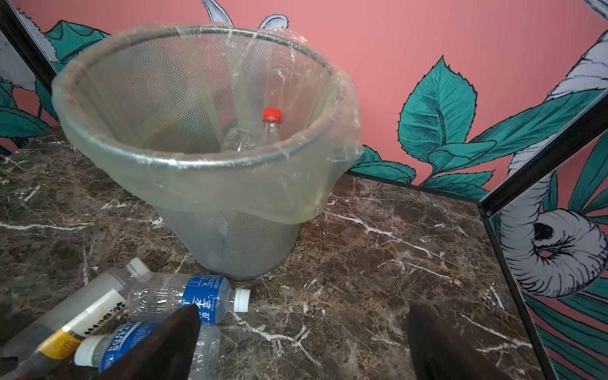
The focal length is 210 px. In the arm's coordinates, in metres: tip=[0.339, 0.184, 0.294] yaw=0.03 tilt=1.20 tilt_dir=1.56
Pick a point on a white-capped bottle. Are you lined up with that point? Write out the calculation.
White-capped bottle: pixel (49, 339)
Spot straight below the gripper: (281, 374)
Gap right in the image ≈ -0.284 m
Gap up in the image ≈ 0.030 m
Image right, in the arm's axes = (cos(yaw), sin(yaw)) = (cos(0.03), sin(0.03)) = (1.000, 0.030)
Image up, in the arm's axes = (-sin(yaw), cos(yaw)) = (-0.030, 1.000)
Move = gap right · image right + gap up · image up = -0.284 · (1.000, 0.030) + 0.030 · (-0.030, 1.000) = (-0.285, 0.021) m
Goal = tip + move = (0.339, 0.184) + (-0.285, 0.021) = (0.054, 0.205) m
Distance to move = √((-0.285)² + 0.021²) = 0.286 m
Lined up (within 0.02 m)? 0.286 ≥ 0.02, so no
